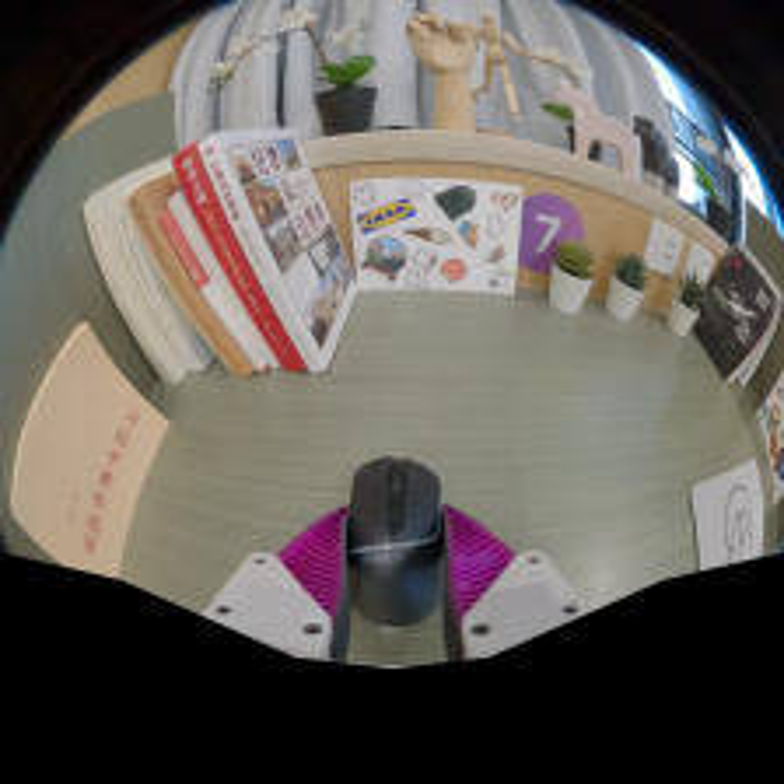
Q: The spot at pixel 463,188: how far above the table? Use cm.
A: 13.4
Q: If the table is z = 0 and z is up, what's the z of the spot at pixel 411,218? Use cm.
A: 9.4
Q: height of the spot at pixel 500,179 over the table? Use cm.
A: 15.1
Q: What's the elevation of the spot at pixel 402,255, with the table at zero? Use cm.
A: 4.7
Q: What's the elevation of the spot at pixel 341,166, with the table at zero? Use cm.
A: 16.6
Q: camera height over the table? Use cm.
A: 20.4
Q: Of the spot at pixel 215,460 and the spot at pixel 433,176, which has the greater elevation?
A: spot at pixel 433,176
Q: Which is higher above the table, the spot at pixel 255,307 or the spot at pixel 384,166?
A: spot at pixel 384,166
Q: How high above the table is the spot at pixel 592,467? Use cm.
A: 0.0
